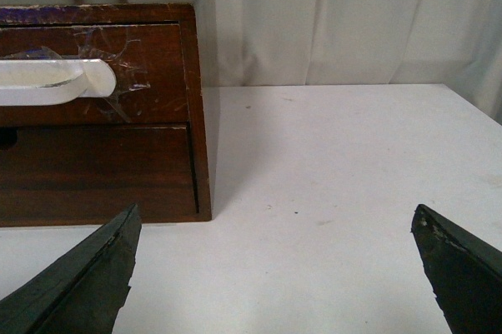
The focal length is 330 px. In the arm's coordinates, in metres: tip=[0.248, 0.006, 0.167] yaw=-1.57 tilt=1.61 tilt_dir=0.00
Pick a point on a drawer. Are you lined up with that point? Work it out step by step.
Drawer: pixel (155, 59)
Going straight down, the gripper lands: below the picture
Error right in the picture ~ -0.074 m
Error up in the picture ~ 0.170 m
Picture right, in the arm's axes = (cos(yaw), sin(yaw)) = (cos(-1.57), sin(-1.57)) = (0.001, -1.000)
Picture up, in the arm's axes = (-sin(yaw), cos(yaw)) = (1.000, 0.001)
Move = error right * picture right + error up * picture up = -0.074 * (0.001, -1.000) + 0.170 * (1.000, 0.001) = (0.170, 0.074) m
New position = tip + move = (0.248, 0.006) + (0.170, 0.074) = (0.418, 0.080) m
Length of the move = sqrt(0.170**2 + 0.074**2) = 0.185 m
Lined up (within 0.02 m)? 0.185 >= 0.02, so no
